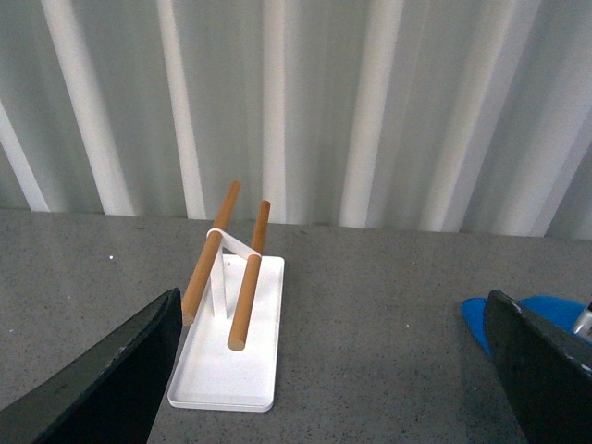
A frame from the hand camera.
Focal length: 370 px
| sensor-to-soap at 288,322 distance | not in the image |
| pixel 48,280 distance from lens | 52.5 cm |
| pixel 349,220 depth estimate | 69.0 cm |
